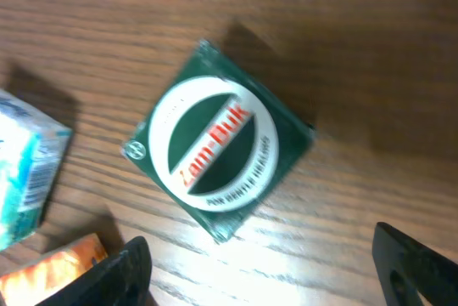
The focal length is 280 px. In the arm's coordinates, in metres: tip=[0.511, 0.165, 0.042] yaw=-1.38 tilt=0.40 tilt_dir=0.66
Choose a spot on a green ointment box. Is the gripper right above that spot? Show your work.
Green ointment box: at (219, 141)
Going straight down, the gripper lands at: (269, 214)
Offset right in the image ≈ -0.016 m
Offset up in the image ≈ 0.038 m
Image right, in the arm's axes = (cos(yaw), sin(yaw)) = (cos(-1.38), sin(-1.38)) = (0.190, -0.982)
Image up, in the arm's axes = (-sin(yaw), cos(yaw)) = (0.982, 0.190)
Move = offset right × image right + offset up × image up = -0.016 × (0.190, -0.982) + 0.038 × (0.982, 0.190) = (0.034, 0.023) m
New position = tip + move = (0.511, 0.165) + (0.034, 0.023) = (0.545, 0.188) m
Length of the move = √(0.034² + 0.023²) = 0.041 m
Lined up (within 0.02 m)? 0.041 ≥ 0.02, so no
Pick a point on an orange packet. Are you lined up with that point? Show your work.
Orange packet: at (29, 285)
Going straight down, the gripper lands at: (269, 214)
Offset right in the image ≈ -0.119 m
Offset up in the image ≈ -0.036 m
Image right, in the arm's axes = (cos(yaw), sin(yaw)) = (cos(-1.38), sin(-1.38)) = (0.190, -0.982)
Image up, in the arm's axes = (-sin(yaw), cos(yaw)) = (0.982, 0.190)
Move = offset right × image right + offset up × image up = -0.119 × (0.190, -0.982) + (-0.036) × (0.982, 0.190) = (-0.058, 0.110) m
New position = tip + move = (0.511, 0.165) + (-0.058, 0.110) = (0.453, 0.275) m
Length of the move = √((-0.058)² + 0.110²) = 0.124 m
Lined up (within 0.02 m)? 0.124 ≥ 0.02, so no
